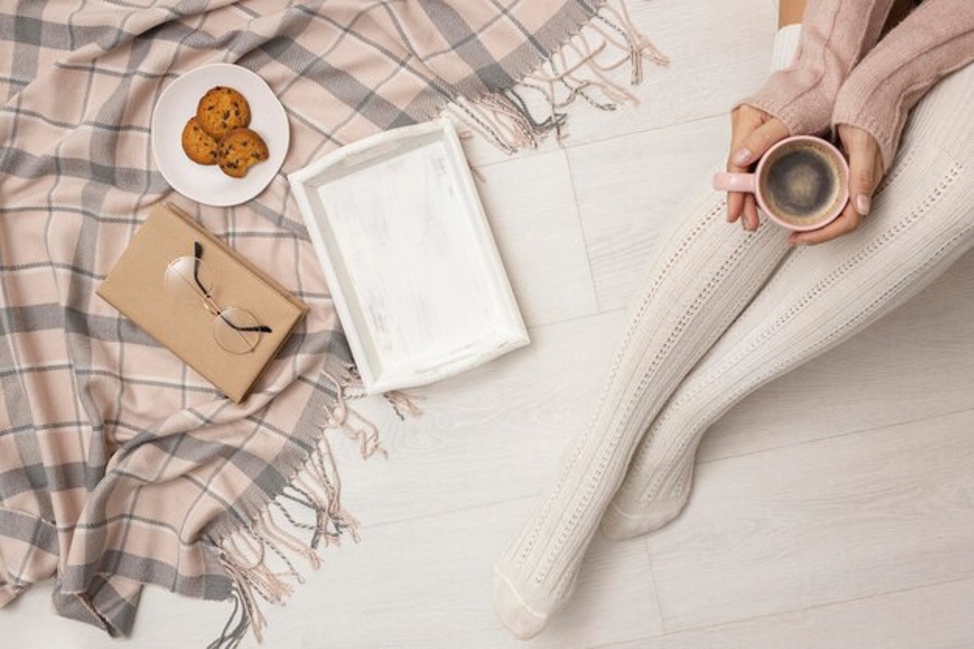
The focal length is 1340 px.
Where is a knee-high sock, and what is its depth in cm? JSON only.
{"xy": [649, 375], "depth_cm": 140.8}
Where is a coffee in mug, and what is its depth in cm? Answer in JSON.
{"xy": [795, 182], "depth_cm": 120.8}
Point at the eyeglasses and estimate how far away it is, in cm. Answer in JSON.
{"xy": [201, 290], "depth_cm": 152.0}
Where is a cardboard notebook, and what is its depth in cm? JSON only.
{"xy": [192, 316], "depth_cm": 152.9}
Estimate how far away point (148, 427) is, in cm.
156.8
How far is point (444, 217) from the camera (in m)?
1.562
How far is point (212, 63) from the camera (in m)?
1.543
